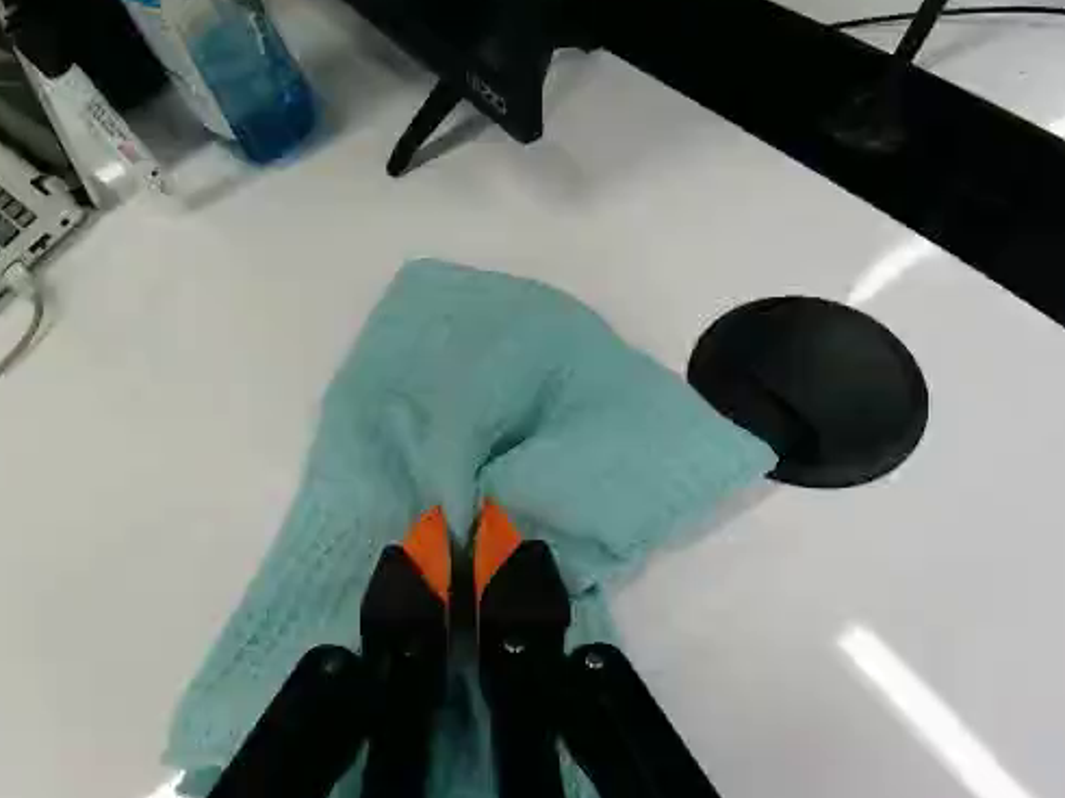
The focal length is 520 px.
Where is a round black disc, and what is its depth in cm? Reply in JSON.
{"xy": [807, 393], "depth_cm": 21.4}
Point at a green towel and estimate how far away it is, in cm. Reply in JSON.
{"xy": [458, 354], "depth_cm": 23.6}
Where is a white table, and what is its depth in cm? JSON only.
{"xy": [27, 614], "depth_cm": 23.7}
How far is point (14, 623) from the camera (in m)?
0.237
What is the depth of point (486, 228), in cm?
28.1
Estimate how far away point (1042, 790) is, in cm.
15.2
